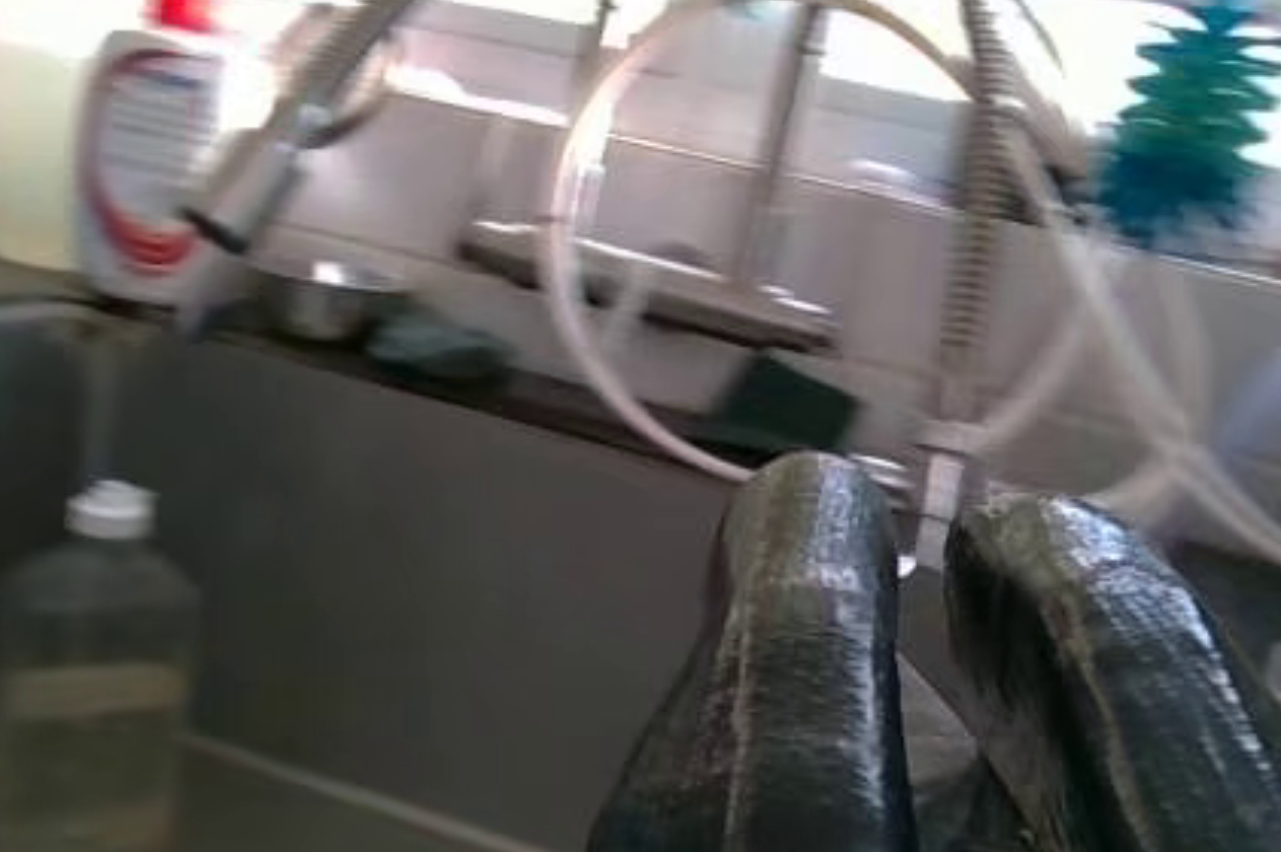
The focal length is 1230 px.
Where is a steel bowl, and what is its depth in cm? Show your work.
Pixel: (314, 296)
Endpoints: (260, 299), (406, 299)
Size in pixels = 406 − 260 = 146 px
True size ≈ 7.0 cm
Distance from the camera = focal length × true size / size in pixels = 1230 × 7.0 / 146 = 59.0 cm
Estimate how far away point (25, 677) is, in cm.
50.9
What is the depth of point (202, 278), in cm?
59.3
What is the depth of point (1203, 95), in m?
0.404
